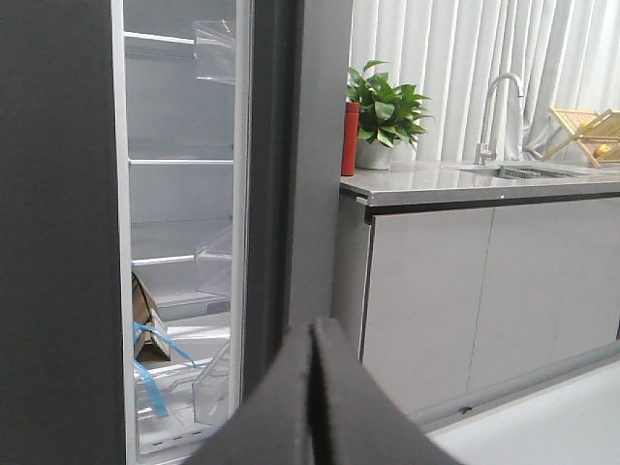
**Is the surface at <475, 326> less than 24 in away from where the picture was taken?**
No.

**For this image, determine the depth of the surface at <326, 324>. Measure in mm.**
109 mm.

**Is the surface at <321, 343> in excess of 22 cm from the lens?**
No.

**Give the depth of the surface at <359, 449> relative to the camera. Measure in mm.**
65 mm.

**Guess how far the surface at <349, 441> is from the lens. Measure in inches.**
2.6 in.

